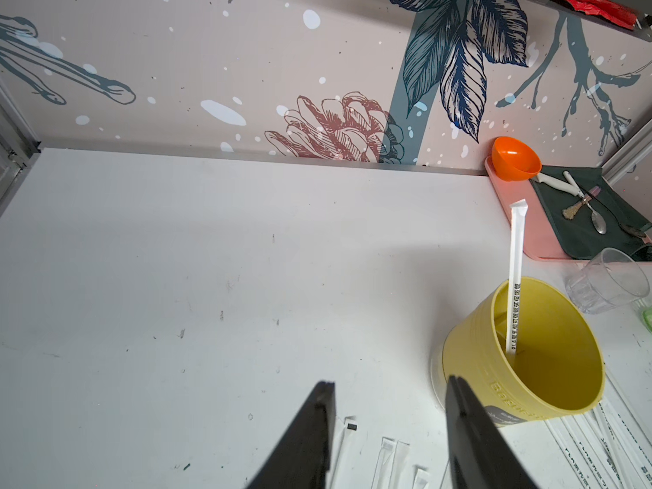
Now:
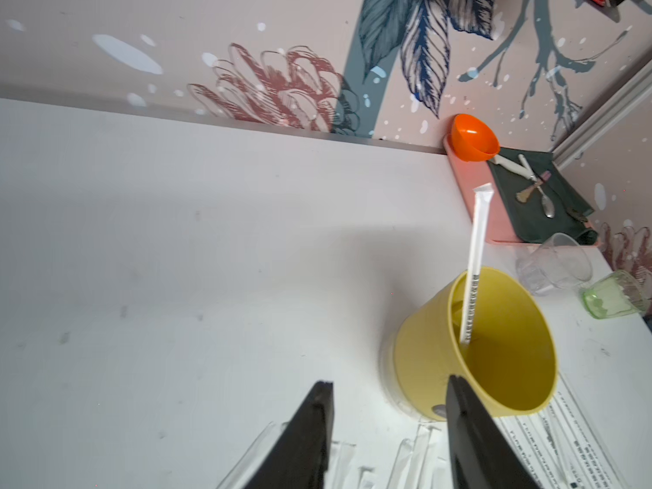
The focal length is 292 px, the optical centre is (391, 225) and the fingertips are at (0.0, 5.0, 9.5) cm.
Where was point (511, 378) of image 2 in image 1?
[561, 386]
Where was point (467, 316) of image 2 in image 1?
[511, 325]
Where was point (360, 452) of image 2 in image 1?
[414, 451]
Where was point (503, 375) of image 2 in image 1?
[553, 383]
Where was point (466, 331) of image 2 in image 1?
[511, 340]
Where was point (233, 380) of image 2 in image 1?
[304, 379]
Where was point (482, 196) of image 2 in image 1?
[517, 210]
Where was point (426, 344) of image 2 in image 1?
[472, 353]
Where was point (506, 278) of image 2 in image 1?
[549, 288]
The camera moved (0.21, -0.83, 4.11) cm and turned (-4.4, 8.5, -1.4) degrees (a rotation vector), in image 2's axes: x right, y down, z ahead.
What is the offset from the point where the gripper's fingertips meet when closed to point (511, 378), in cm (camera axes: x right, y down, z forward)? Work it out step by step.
Same point in image 1: (561, 386)
Lens distortion: small
Corrected for the turn = (561, 386) rotated by (4.4, -8.5, 1.4) degrees = (499, 351)
Shift in y = 351 − 378 = -27 px
Pixels from centre = 351 − 225 = 126 px
Depth = (focal length × move down − pixels from centre × move ahead) / shift = (292 × (-0.83) − 126 × 4.11) / (-27) = (-242.36 − 517.86) / (-27) = -760.22 / (-27) = 28.2 cm
Right of the camera ≈ 11.6 cm
Down from the camera ≈ 13.9 cm
From the fingertips = (right, down, depth) − fingertips = (11.6, 13.9, 28.2) − (0.0, 5.0, 9.5) = (11.6, 8.9, 18.7) cm
If I closed now, would that point be between the fingertips? no
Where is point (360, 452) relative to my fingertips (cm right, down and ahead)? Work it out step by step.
Same point in image 1: (414, 451)
Lens distortion: small
Corrected for the turn = (414, 451) rotated by (4.4, -8.5, 1.4) degrees = (366, 417)
Shift in y = 417 − 452 = -35 px
Pixels from centre = 417 − 225 = 192 px
Depth = (focal length × move down − pixels from centre × move ahead) / shift = (292 × (-0.83) − 192 × 4.11) / (-35) = (-242.36 − 789.12) / (-35) = -1031.48 / (-35) = 29.5 cm
Right of the camera ≈ -3.1 cm
Down from the camera ≈ 21.6 cm
From the fingertips = (right, down, depth) − fingertips = (-3.1, 21.6, 29.5) − (0.0, 5.0, 9.5) = (-3.1, 16.6, 20.0) cm
If I closed now, would that point be between the fingertips? no
